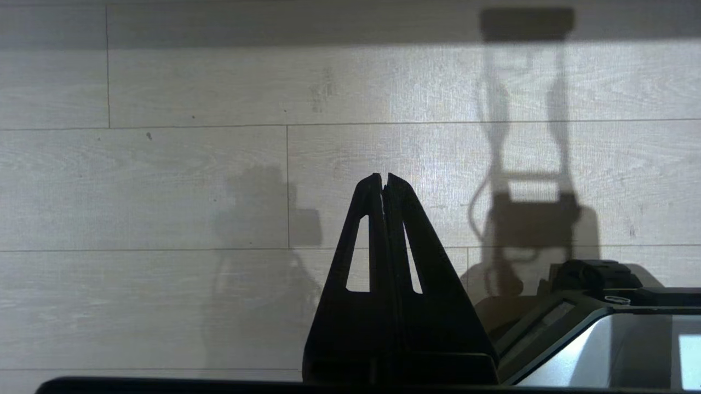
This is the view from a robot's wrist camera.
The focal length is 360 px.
### depth from camera for point (499, 210)
approx. 0.561 m

### depth from camera for point (592, 73)
approx. 0.548 m

### depth from camera for point (430, 52)
approx. 0.551 m

### depth from camera for point (532, 45)
approx. 0.548 m

